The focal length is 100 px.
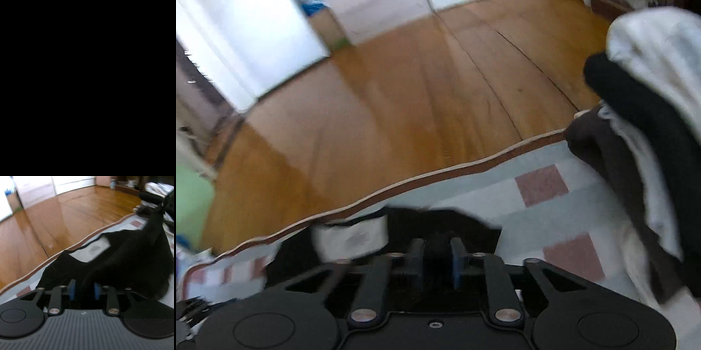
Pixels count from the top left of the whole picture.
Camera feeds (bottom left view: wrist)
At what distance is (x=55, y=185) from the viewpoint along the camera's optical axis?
928mm

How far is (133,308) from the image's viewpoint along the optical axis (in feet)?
0.208

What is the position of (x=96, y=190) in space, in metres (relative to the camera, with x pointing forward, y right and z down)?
(0.984, 0.124, -0.863)

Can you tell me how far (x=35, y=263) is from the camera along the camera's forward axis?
0.387 meters

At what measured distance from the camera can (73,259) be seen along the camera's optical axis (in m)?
0.356

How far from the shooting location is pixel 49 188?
919 mm

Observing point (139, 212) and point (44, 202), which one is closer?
point (139, 212)

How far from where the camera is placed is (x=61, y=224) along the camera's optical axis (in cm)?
55.1

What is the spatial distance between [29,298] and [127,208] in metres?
0.790

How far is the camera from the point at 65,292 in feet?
0.292

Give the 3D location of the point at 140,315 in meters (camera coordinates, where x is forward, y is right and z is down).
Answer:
(0.056, 0.037, 0.037)

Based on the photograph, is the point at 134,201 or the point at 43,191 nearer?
the point at 134,201

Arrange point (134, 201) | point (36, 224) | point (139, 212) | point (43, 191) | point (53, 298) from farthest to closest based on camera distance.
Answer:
point (43, 191)
point (134, 201)
point (36, 224)
point (139, 212)
point (53, 298)

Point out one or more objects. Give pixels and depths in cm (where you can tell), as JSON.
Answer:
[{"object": "wooden floor", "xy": [68, 215], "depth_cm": 60.8}, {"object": "black garment", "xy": [129, 263]}, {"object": "white label", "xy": [95, 248], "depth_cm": 38.2}]

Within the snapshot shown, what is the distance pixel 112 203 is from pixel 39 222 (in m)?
0.578

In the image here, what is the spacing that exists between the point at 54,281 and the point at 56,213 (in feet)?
1.819

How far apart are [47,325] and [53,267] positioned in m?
0.309

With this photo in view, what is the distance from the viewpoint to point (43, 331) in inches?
1.79
